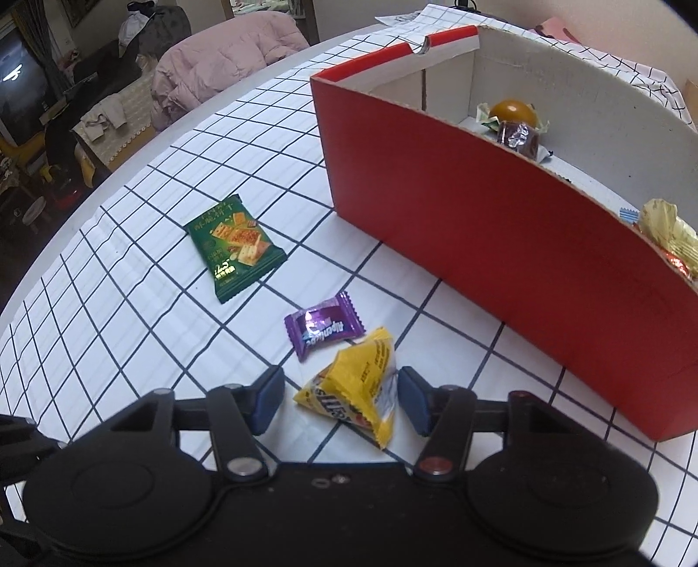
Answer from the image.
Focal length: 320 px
range to pixel (332, 435):
16cm
measured depth of pixel (278, 268):
21cm
the counter @ (130, 305) camera depth:
21cm
farther object (pixel (444, 114) | pixel (466, 341)):
pixel (444, 114)
